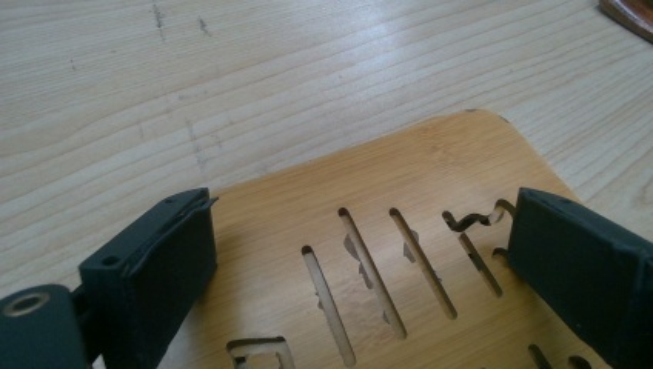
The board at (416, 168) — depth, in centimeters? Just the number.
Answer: 11.7
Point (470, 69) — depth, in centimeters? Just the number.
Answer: 15.5
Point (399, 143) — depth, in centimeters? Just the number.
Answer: 12.3
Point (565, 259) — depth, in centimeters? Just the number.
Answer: 7.1
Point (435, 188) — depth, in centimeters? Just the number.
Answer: 11.3
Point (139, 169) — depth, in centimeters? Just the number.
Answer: 12.6
